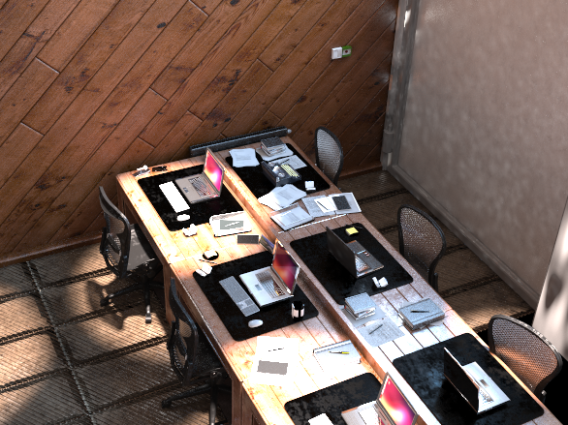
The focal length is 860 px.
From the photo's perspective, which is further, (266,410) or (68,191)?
(68,191)

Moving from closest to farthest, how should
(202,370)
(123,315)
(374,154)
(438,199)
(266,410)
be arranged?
1. (266,410)
2. (202,370)
3. (123,315)
4. (438,199)
5. (374,154)

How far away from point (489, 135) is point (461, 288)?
4.61 ft

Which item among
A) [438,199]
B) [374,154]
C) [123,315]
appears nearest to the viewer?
[123,315]

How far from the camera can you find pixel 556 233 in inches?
281

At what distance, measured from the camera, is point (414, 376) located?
586cm

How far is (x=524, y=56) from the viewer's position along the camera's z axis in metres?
6.97

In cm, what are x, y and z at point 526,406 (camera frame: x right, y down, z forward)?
(161, 129, 568)

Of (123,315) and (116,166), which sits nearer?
(123,315)

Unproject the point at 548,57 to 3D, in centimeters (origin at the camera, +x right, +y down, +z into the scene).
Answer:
(208, -122, 673)

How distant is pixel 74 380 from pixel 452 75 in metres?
4.28

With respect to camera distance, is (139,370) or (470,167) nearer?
(139,370)

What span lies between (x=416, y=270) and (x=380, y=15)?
103 inches

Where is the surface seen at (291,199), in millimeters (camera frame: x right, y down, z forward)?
(64, -110, 7487)

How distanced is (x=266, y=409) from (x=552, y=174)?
3.16m

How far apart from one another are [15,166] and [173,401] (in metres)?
2.46

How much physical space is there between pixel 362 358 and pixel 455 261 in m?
2.41

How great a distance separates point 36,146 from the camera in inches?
290

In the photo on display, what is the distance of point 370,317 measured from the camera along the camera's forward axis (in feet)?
20.8

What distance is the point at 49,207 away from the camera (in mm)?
7752

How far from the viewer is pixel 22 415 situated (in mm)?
6432

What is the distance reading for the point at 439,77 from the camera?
26.6 ft

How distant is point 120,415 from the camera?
6.45 meters
